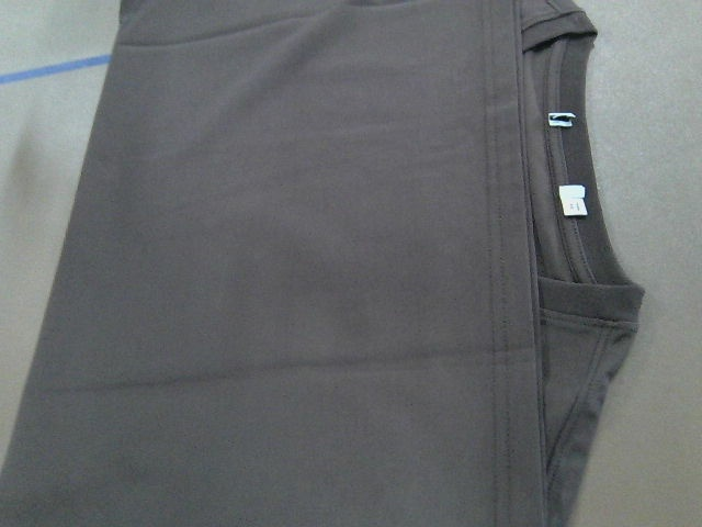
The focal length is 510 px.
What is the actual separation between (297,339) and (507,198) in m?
0.147

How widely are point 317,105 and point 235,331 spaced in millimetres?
165

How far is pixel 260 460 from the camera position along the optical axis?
0.908 ft

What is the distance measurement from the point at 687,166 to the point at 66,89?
0.473 metres

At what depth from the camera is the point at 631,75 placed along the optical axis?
0.302 meters

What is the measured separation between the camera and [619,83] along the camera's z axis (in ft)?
0.991

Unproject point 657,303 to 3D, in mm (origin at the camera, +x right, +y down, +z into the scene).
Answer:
(153, 21, 254)

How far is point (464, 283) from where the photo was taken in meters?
0.282

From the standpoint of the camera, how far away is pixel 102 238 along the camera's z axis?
366 millimetres

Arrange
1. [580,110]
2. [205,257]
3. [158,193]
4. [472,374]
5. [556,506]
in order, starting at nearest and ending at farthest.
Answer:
[556,506], [472,374], [580,110], [205,257], [158,193]

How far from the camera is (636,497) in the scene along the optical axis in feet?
0.745

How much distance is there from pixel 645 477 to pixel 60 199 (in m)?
0.422

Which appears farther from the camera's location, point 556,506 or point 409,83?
point 409,83

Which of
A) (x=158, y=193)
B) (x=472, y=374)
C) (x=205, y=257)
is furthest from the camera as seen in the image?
(x=158, y=193)

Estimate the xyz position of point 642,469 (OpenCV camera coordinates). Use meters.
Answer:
(0.132, 0.095, 0.231)

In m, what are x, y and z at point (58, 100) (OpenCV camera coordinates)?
(-0.255, -0.140, 0.439)

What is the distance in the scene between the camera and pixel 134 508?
28.6cm

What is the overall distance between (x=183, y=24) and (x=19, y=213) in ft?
0.670

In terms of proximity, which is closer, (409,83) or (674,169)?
(674,169)

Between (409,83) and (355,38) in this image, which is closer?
(409,83)

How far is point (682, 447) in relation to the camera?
22.9cm

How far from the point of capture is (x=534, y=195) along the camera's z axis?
28.9 cm

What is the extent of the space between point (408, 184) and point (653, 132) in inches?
5.52
